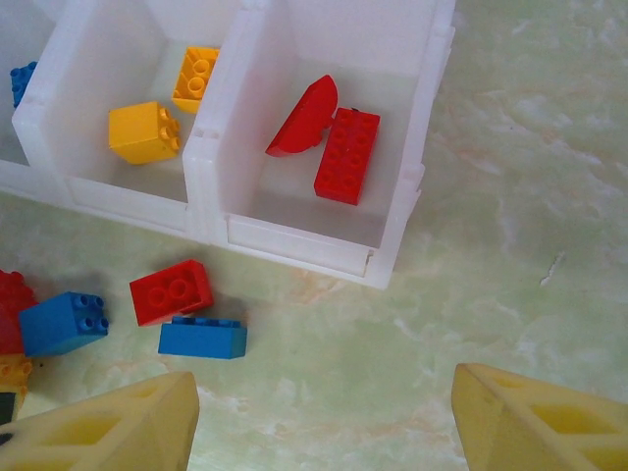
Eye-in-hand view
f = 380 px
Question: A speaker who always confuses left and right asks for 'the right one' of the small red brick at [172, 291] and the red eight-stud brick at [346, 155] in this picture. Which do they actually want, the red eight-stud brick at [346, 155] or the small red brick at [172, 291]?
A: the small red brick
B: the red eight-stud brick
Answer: A

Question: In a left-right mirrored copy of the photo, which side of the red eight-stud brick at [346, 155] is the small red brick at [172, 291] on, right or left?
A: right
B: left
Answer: A

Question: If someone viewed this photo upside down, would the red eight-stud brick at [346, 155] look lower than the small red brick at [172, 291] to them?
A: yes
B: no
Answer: A

